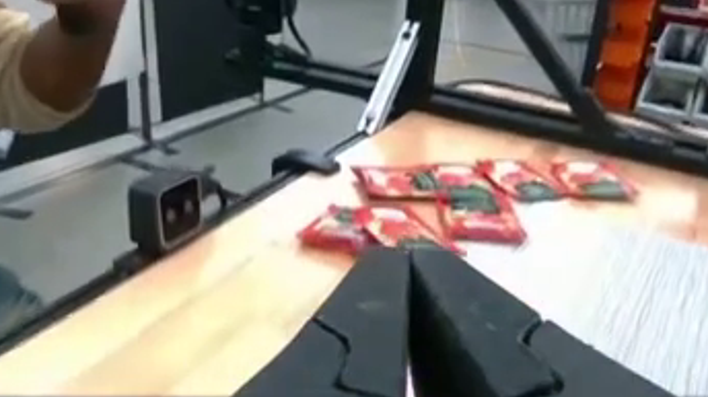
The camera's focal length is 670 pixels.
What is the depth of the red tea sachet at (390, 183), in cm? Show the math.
True size ~ 6.8 cm
Edge pixels: (359, 183), (435, 183)
Size in the image = 435 - 359 = 76 px
Depth = focal length * true size / size in the image = 670 * 6.8 / 76 = 59.9 cm
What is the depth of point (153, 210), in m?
0.443
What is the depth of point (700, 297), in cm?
44.6
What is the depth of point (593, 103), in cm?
73.5
